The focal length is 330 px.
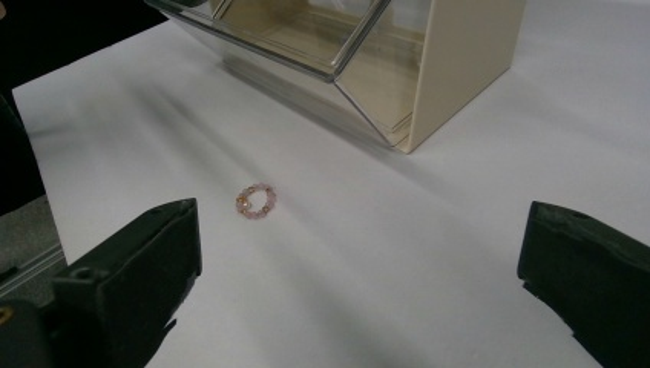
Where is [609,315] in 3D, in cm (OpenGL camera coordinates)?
(5.2, -2.4, -6.1)

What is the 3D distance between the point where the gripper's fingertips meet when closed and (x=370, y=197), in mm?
96

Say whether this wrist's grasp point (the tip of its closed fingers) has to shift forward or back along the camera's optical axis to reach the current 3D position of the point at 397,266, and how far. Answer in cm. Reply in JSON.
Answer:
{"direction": "forward", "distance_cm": 6.0}

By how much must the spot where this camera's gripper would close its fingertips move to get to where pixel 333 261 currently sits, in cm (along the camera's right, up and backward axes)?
(-0.4, -3.6, -6.9)

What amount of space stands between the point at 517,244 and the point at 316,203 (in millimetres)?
113

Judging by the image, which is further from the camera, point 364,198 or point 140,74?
point 140,74

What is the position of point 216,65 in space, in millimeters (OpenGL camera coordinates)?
(-120, 132, -371)

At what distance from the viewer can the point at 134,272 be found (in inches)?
2.48

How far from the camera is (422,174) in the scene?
210mm

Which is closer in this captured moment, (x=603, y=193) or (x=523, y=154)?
(x=603, y=193)

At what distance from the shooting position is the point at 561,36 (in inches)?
10.99

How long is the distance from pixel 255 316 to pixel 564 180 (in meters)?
0.19

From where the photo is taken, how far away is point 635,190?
17.5cm

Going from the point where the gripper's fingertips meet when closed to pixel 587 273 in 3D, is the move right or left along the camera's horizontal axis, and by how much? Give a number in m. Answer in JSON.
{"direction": "right", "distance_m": 0.042}

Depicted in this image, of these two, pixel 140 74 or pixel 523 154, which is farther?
pixel 140 74

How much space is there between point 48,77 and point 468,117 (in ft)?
1.69

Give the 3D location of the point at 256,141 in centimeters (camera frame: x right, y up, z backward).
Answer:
(-5.4, 3.3, -26.4)

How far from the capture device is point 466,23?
0.640 ft

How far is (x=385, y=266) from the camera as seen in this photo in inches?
6.84

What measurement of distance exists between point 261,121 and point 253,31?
0.16 meters

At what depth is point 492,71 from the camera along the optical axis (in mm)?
246

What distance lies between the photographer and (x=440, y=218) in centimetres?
18.7

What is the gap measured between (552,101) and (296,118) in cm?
18.7

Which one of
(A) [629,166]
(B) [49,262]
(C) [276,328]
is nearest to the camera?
(C) [276,328]

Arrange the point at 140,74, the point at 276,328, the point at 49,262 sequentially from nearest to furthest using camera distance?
1. the point at 276,328
2. the point at 140,74
3. the point at 49,262

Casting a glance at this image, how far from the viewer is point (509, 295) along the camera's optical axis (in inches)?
5.99

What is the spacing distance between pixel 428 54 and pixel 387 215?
0.09 meters
